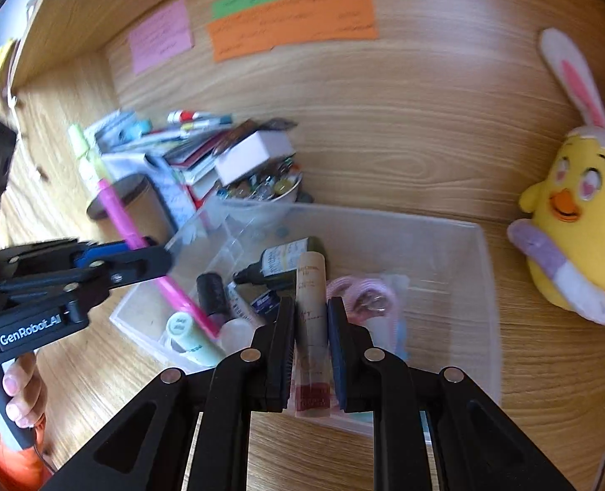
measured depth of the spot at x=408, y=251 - 21 centimetres
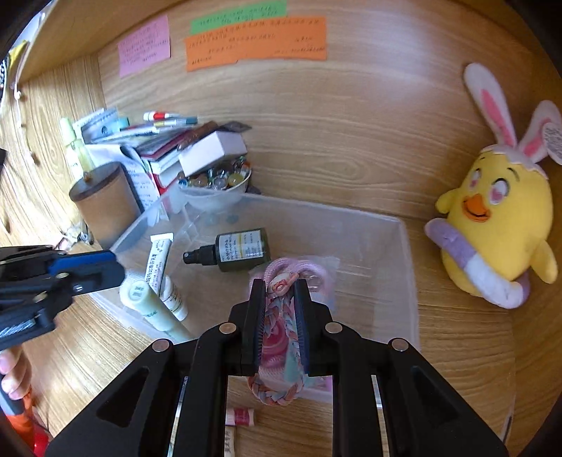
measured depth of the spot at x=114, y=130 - 30 centimetres
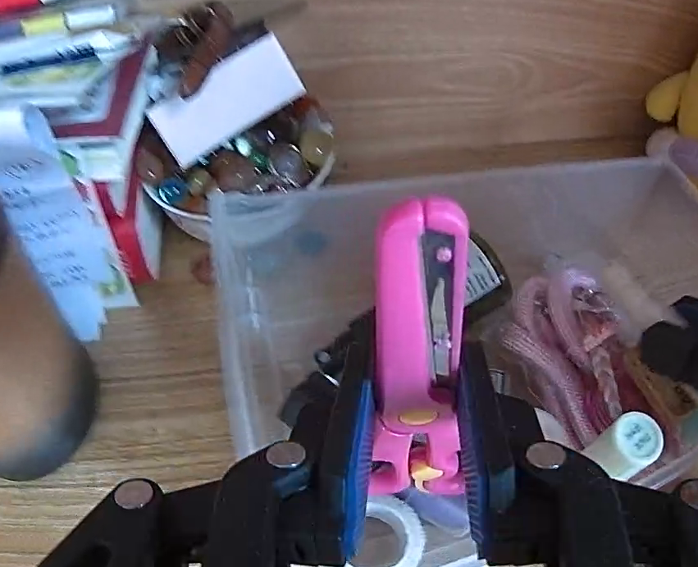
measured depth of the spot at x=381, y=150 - 35 centimetres
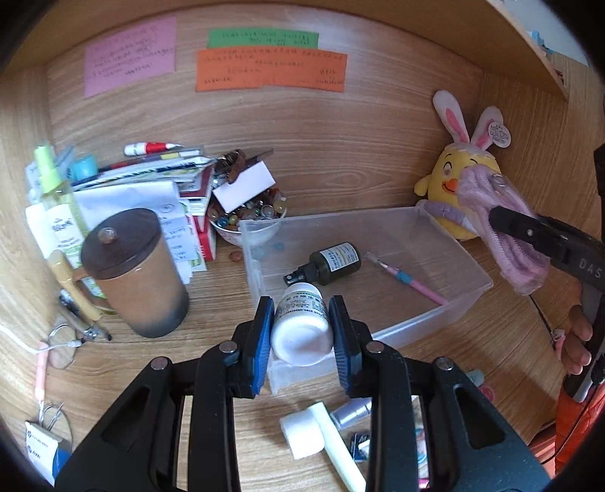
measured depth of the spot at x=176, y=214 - 22 centimetres
